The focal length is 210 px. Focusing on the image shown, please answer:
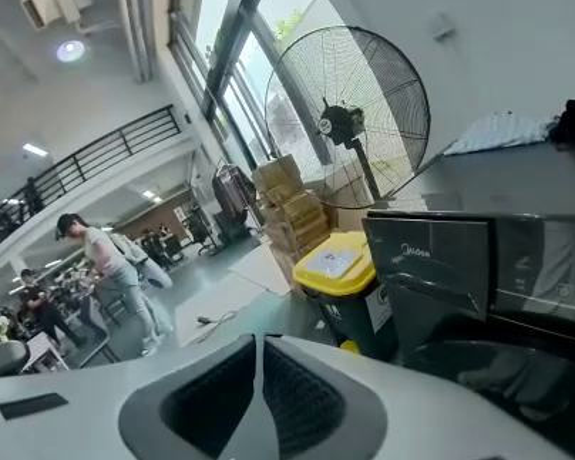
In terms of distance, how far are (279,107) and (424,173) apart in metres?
2.08

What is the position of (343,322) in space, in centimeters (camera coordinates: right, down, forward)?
(24.6, 39.6, 88.1)

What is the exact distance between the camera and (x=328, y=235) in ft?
4.64

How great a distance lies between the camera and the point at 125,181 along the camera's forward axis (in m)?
4.14

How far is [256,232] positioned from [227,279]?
180.7 cm

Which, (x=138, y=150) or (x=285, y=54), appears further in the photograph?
(x=138, y=150)

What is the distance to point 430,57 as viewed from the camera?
2.116 ft

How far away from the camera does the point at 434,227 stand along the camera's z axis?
0.26m

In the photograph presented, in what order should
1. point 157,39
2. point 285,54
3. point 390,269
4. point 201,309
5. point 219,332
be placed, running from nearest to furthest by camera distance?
point 390,269
point 285,54
point 219,332
point 201,309
point 157,39

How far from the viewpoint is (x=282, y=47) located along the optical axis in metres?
1.61

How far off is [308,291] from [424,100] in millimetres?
833

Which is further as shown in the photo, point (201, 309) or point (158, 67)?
point (158, 67)

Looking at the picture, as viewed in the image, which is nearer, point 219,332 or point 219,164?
point 219,332

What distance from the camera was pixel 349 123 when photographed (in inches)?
33.87

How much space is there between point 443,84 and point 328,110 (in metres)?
0.50

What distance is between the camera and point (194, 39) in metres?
2.78

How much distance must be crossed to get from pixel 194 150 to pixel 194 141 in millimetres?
267

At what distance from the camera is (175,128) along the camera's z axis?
4869 millimetres

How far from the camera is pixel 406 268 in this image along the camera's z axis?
32.8cm

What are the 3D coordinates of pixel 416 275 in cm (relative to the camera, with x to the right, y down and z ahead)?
(20.4, 7.2, 31.5)

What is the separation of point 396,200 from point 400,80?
1.871ft

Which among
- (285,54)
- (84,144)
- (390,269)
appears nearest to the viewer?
(390,269)

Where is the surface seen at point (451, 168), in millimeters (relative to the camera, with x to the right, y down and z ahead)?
(328, -118, 368)
